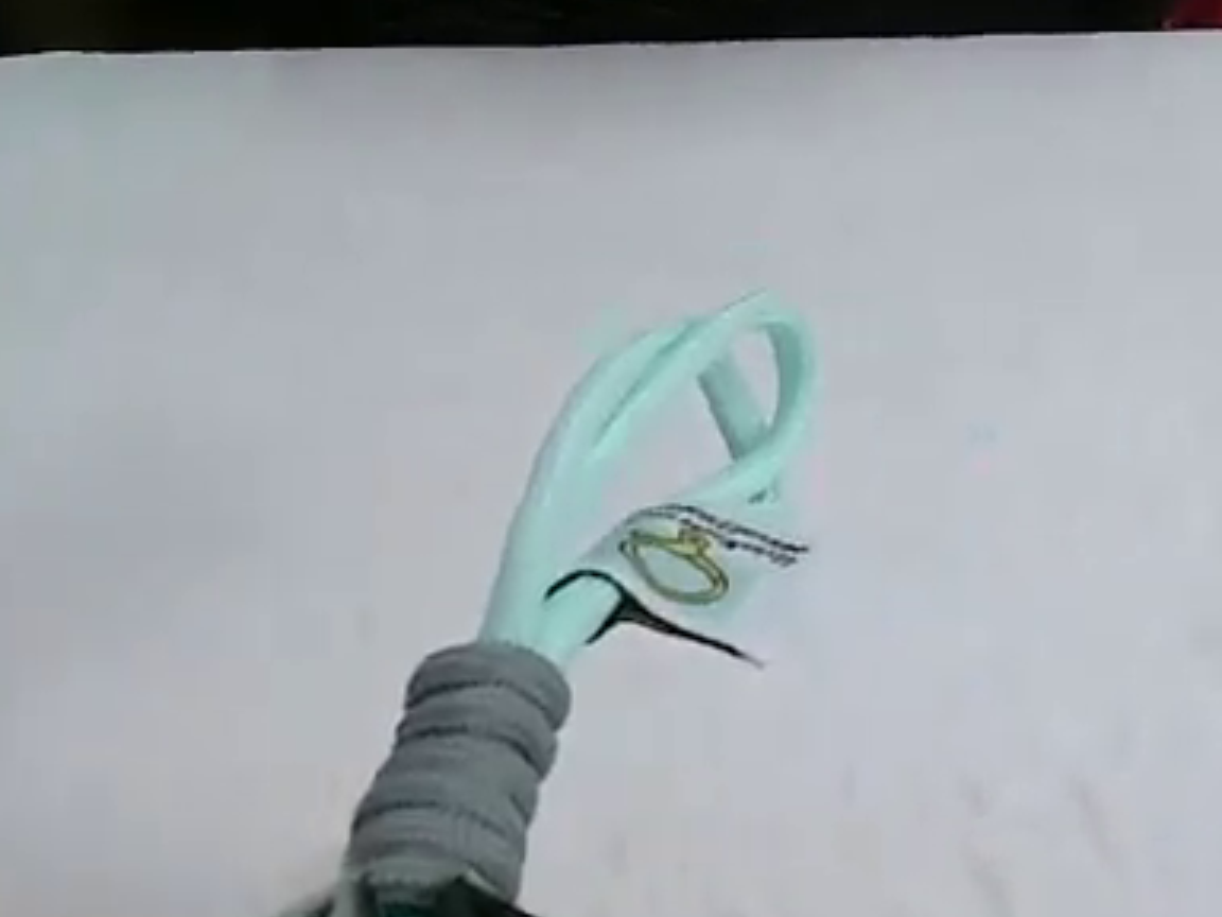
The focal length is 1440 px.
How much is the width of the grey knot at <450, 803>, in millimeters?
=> roughly 15 mm
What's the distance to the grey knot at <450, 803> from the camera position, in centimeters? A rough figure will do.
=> Approximately 14 cm.
